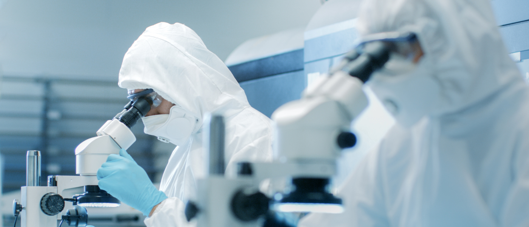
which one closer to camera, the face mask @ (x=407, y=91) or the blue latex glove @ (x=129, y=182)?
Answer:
The face mask.
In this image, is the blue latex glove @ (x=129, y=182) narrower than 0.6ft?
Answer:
Yes.
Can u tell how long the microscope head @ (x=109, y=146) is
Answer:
Approximately 1.0ft.
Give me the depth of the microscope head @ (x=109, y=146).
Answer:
Approximately 4.4ft.
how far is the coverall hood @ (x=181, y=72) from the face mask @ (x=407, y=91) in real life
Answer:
Approximately 2.6ft.
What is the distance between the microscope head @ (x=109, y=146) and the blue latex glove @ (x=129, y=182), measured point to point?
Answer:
Approximately 0.3ft.
